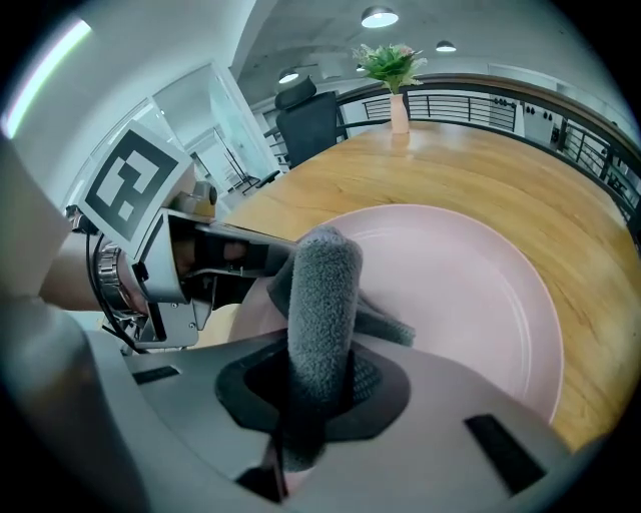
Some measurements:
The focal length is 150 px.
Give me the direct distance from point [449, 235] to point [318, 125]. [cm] 113.0
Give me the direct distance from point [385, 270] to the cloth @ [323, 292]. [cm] 9.2
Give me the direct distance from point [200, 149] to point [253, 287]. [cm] 509.2
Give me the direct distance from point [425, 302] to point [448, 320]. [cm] 2.4
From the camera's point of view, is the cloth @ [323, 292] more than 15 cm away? no
